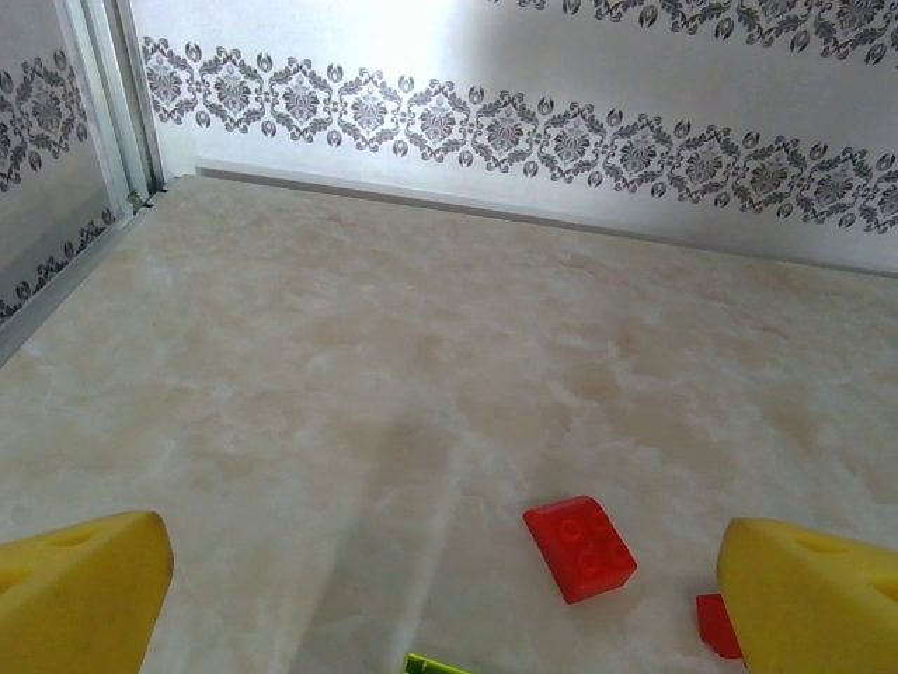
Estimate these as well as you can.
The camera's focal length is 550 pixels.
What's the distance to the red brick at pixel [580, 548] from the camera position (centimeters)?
24.9
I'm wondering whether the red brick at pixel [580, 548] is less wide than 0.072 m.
Yes.
